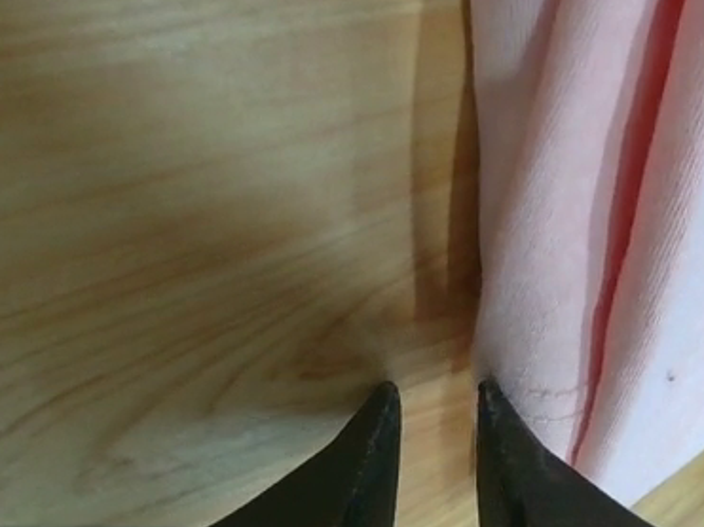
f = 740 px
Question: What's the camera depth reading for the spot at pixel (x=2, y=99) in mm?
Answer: The camera is 82 mm from the spot at pixel (x=2, y=99).

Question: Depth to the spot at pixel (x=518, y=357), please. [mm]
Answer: Roughly 146 mm from the viewpoint.

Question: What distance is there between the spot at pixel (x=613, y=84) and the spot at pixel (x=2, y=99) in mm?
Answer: Straight line: 84 mm.

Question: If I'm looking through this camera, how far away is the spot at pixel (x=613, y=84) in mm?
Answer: Roughly 114 mm from the viewpoint.

